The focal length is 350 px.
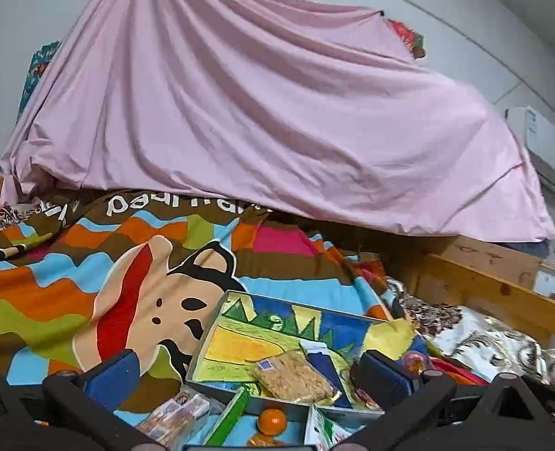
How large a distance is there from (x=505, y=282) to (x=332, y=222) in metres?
0.447

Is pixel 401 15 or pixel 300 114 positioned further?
pixel 401 15

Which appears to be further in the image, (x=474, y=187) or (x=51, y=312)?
(x=474, y=187)

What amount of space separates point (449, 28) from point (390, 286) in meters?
1.331

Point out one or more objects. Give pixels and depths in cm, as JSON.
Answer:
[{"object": "pink sheet", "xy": [271, 119], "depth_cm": 83.6}]

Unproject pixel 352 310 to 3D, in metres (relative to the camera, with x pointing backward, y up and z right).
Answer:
(-0.659, -0.165, 0.152)

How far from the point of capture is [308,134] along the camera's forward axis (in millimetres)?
820

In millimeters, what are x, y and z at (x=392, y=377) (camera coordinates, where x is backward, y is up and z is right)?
(-104, -50, 40)

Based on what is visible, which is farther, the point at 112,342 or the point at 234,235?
the point at 234,235

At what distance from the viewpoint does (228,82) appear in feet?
2.801

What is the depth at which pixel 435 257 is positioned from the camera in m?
0.835

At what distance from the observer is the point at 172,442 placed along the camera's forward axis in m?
0.259

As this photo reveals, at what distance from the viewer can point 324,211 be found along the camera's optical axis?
0.815 metres

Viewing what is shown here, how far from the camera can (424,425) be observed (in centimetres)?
6.9

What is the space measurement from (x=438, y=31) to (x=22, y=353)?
178.8cm

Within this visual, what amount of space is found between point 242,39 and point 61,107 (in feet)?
1.709

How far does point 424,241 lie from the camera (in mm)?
897

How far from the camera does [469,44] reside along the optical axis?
53.04 inches
